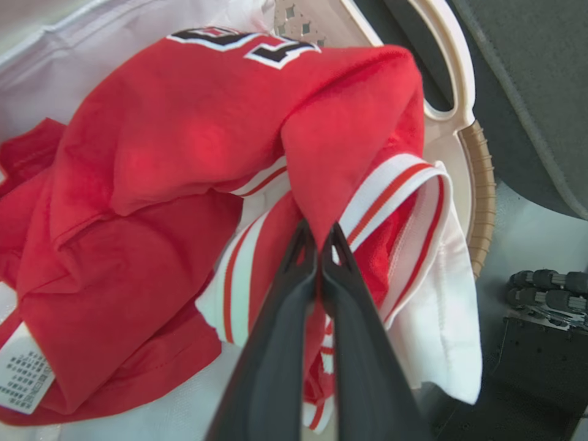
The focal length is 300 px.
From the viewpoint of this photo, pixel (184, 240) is 16.1 centimetres away.
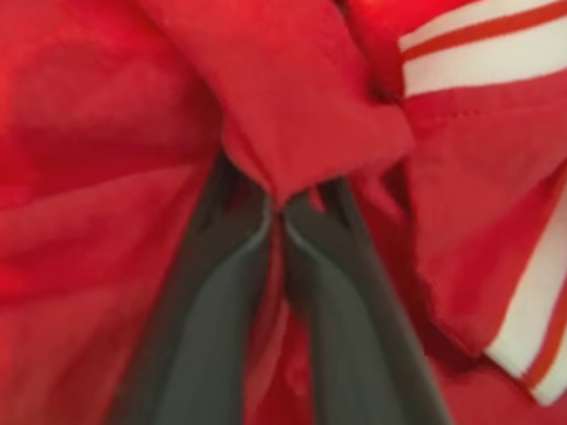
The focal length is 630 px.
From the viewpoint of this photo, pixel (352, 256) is 7.7 centimetres away.
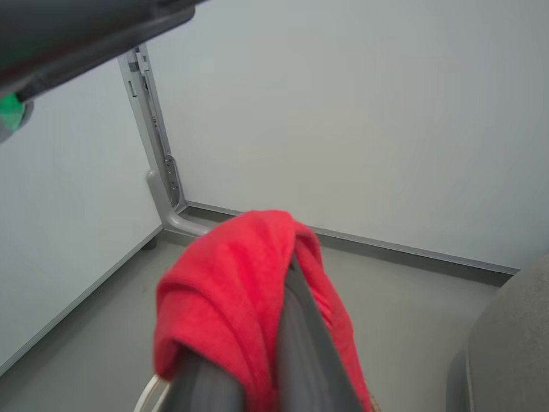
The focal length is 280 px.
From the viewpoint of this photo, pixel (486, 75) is 48.0 centimetres away.
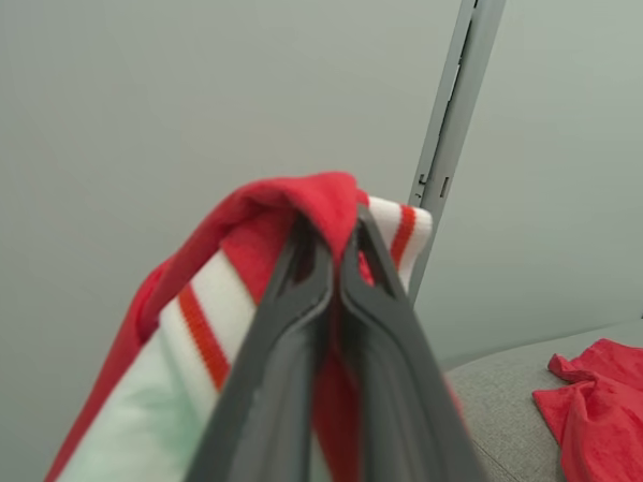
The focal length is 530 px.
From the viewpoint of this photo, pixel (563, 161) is 96.6 centimetres away.
